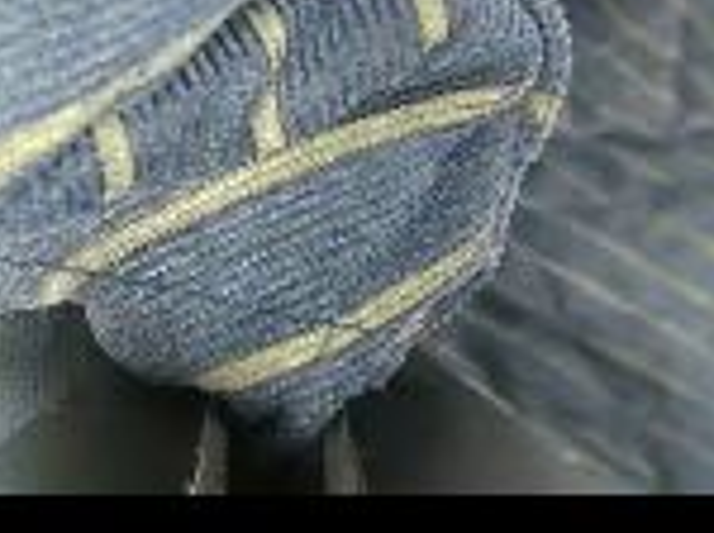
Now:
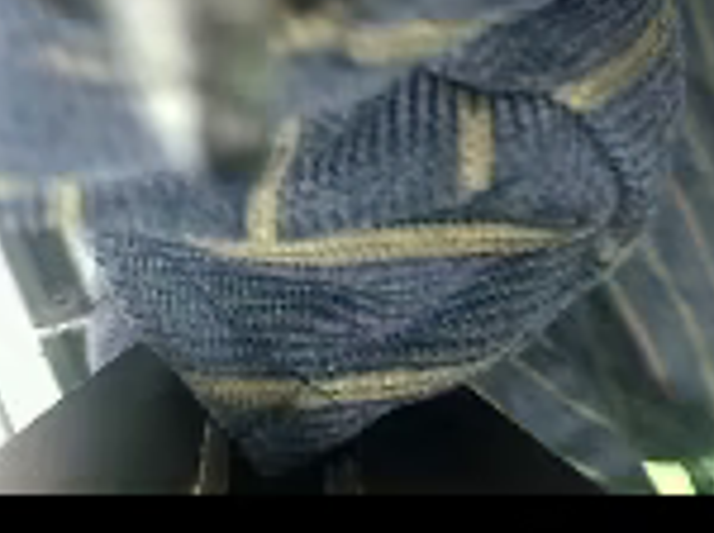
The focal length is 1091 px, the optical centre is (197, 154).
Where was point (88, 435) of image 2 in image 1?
on the gripper
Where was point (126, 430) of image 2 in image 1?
on the gripper
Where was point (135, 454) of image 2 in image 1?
on the gripper
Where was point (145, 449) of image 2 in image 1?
on the gripper
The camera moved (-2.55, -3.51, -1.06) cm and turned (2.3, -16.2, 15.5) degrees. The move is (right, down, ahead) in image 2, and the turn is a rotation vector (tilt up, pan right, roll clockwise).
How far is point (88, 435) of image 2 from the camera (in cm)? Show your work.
Same point in image 1: it moves with the camera, so can't triangulate
Estimated depth ≈ 11.2 cm
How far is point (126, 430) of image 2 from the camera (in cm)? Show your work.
Same point in image 1: it moves with the camera, so can't triangulate
Estimated depth ≈ 11.3 cm
